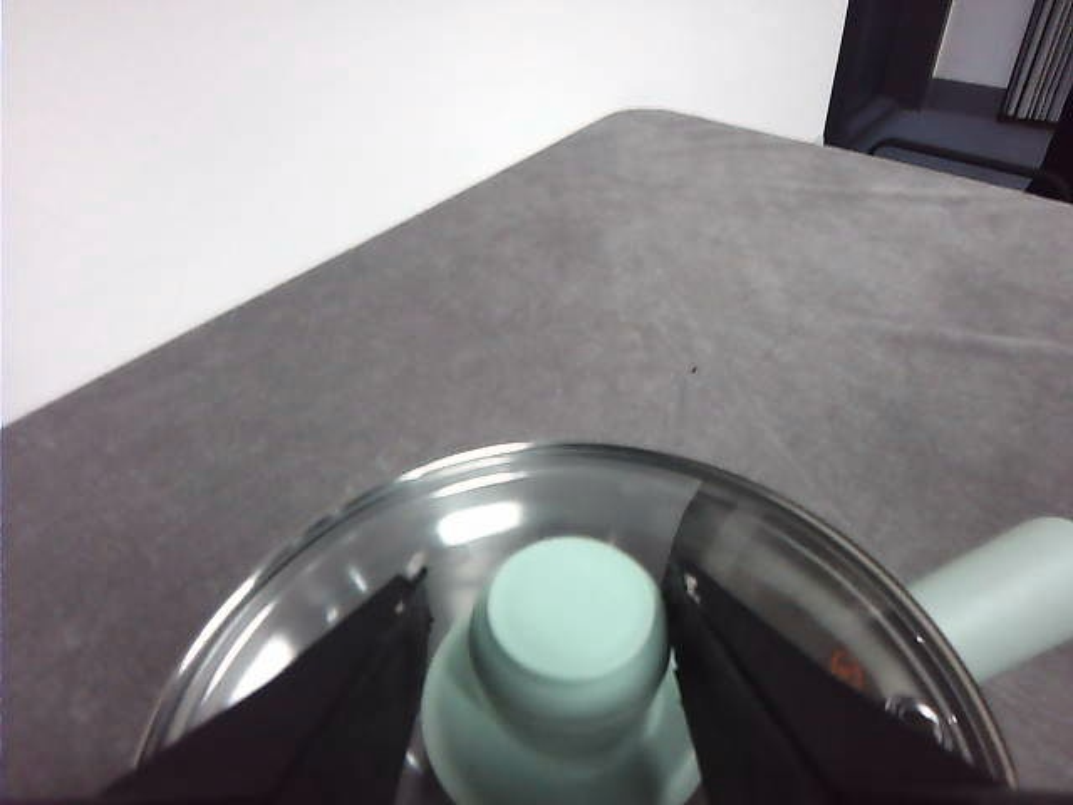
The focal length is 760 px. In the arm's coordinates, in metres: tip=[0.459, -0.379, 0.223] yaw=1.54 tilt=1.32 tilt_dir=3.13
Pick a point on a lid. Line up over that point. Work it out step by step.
Lid: at (502, 535)
Going straight down, the gripper lands at: (555, 586)
Offset right in the image ≈ -0.017 m
Offset up in the image ≈ 0.059 m
Image right, in the arm's axes = (cos(yaw), sin(yaw)) = (cos(1.54), sin(1.54)) = (0.031, 1.000)
Image up, in the arm's axes = (-sin(yaw), cos(yaw)) = (-1.000, 0.031)
Move = offset right × image right + offset up × image up = -0.017 × (0.031, 1.000) + 0.059 × (-1.000, 0.031) = (-0.060, -0.015) m
New position = tip + move = (0.459, -0.379) + (-0.060, -0.015) = (0.399, -0.394) m
Length of the move = √((-0.060)² + (-0.015)²) = 0.062 m
Lined up before moving (within 0.02 m)? 0.062 ≥ 0.02, so no
